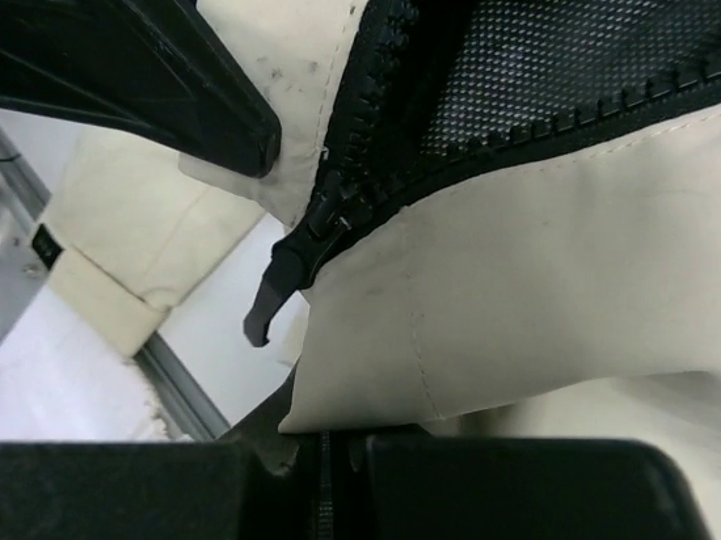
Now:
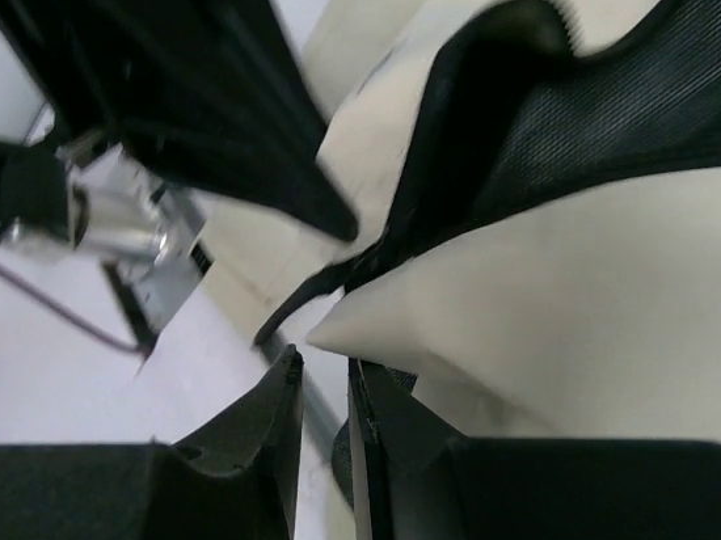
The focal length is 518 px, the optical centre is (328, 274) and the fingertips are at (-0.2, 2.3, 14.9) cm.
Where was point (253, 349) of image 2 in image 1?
[127, 362]
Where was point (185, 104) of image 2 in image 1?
out of view
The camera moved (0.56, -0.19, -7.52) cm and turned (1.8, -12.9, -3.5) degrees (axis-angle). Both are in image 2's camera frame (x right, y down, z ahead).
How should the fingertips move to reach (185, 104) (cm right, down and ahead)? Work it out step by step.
In image 1: out of view, so can't triangulate
Depth ≈ 15.5 cm
Right of the camera = (x - centre x) × depth / focal length = (185 - 328) × 15.5 / 518 = -4.3 cm
Down from the camera = (y - centre y) × depth / focal length = (104 - 274) × 15.5 / 518 = -5.1 cm
Offset = (right, down, depth) - fingertips = (-4.3, -5.1, 15.5) - (-0.2, 2.3, 14.9) = (-4.1, -7.4, 0.6) cm
Would closing now pinch that exact spot? no
